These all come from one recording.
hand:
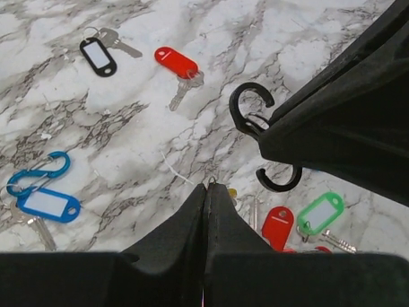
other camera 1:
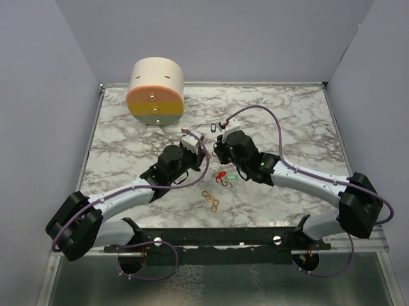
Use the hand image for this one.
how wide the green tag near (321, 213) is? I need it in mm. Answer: About 23 mm.
